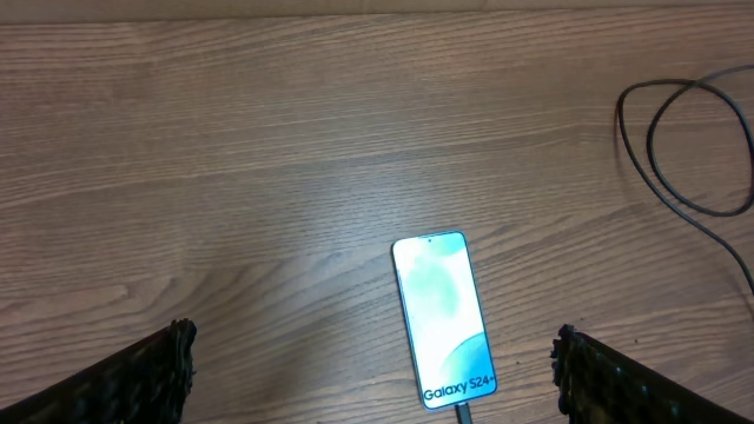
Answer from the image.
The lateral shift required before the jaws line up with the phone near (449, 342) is 6.8 centimeters right.
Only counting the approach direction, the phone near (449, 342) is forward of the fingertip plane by 19.9 centimeters.
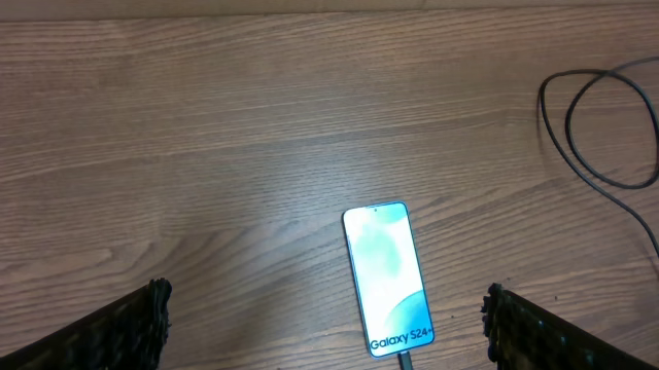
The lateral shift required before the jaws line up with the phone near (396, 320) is 7.1 centimeters right.
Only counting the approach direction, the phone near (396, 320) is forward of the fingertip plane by 18.5 centimeters.
